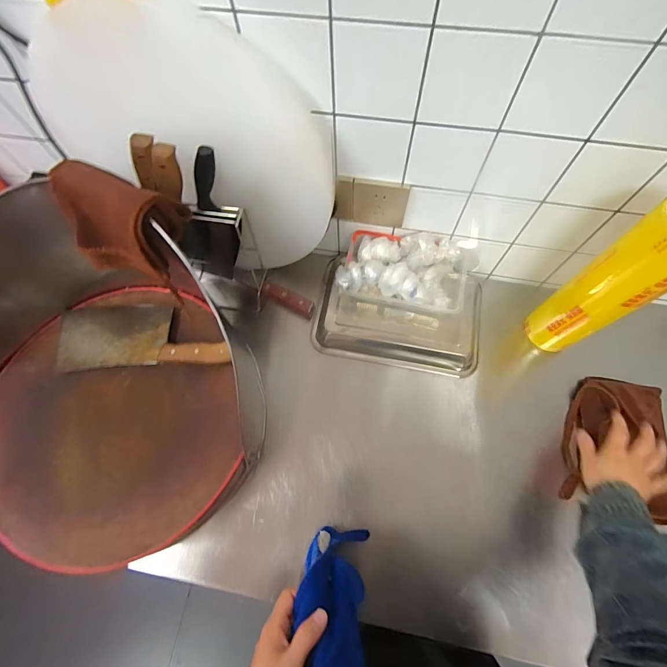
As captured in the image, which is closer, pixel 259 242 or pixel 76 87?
pixel 76 87

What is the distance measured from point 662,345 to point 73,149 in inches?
46.01

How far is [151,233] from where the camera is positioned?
410 millimetres

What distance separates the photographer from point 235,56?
395mm

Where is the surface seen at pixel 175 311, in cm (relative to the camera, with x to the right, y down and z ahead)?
(-27.2, -3.9, 61.2)

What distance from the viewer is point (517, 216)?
661mm

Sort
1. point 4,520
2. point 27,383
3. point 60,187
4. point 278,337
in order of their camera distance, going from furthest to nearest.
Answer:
point 278,337 > point 27,383 > point 4,520 > point 60,187

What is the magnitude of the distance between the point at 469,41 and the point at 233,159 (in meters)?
0.314

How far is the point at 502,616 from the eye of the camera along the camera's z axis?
50.9 cm

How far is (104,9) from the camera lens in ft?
1.245

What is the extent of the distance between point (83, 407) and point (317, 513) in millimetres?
411

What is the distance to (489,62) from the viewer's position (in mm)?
360

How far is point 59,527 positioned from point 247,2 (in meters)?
0.708

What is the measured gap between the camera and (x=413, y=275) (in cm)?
56.8

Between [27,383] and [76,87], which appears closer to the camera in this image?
[76,87]

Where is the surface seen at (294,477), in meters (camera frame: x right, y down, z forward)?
(-0.064, 0.238, 0.587)

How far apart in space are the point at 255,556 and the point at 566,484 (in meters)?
0.508

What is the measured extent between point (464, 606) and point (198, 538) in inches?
16.17

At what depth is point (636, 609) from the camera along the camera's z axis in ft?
1.194

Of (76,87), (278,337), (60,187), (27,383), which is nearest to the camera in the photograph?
(60,187)

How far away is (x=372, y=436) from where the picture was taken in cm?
61.0

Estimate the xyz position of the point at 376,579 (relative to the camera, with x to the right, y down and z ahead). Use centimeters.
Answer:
(6.5, 36.8, 52.9)

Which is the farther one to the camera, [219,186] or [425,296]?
[425,296]
